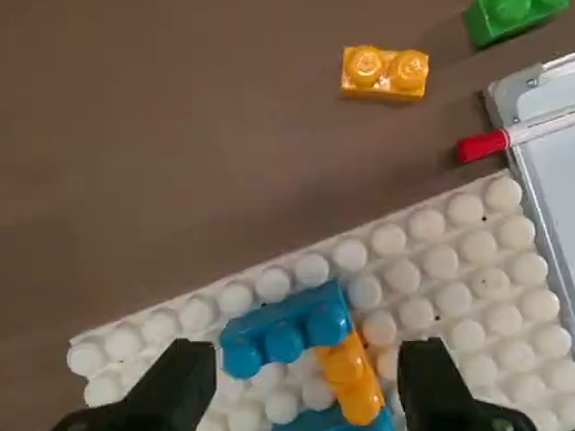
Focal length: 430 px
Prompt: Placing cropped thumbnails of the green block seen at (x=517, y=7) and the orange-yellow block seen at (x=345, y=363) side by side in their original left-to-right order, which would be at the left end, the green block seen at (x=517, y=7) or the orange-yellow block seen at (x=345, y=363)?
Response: the orange-yellow block

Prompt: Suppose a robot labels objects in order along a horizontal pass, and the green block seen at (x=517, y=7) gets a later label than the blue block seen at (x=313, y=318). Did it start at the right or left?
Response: left

